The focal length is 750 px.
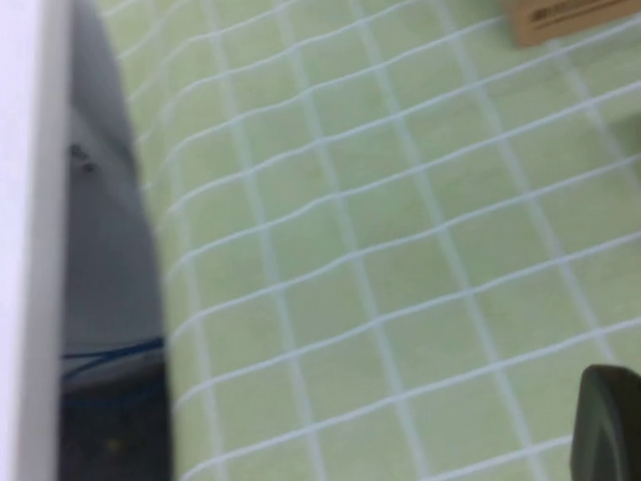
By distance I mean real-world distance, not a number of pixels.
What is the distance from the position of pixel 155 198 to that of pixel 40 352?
4.61 inches

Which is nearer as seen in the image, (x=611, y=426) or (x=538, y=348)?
(x=611, y=426)

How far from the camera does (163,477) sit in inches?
47.62

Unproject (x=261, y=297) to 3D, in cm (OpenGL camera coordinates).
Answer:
(-3.2, -3.1, -41.0)

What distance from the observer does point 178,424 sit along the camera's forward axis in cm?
39.8

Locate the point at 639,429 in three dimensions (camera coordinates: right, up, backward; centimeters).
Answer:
(3.8, -2.2, -8.9)

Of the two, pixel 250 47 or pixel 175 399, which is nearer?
pixel 175 399

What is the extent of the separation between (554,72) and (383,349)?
185mm

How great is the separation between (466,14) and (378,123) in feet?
0.298

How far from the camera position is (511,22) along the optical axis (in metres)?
0.426

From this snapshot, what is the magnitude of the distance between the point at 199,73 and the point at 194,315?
0.174m

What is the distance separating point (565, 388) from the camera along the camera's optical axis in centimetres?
34.1

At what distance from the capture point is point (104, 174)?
69.4 centimetres

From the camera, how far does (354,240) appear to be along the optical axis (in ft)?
1.341

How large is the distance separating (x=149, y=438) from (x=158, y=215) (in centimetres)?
85.5

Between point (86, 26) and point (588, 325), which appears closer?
point (588, 325)

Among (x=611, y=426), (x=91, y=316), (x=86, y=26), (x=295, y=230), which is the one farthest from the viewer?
(x=91, y=316)

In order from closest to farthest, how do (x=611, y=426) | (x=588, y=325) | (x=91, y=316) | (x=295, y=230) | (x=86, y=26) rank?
(x=611, y=426), (x=588, y=325), (x=295, y=230), (x=86, y=26), (x=91, y=316)

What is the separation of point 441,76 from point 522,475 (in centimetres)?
23.0

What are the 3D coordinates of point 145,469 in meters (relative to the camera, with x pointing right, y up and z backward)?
(-0.278, -0.366, -1.224)

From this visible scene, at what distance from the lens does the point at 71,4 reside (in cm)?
59.2

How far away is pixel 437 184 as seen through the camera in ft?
1.342

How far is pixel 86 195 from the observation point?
0.722 metres
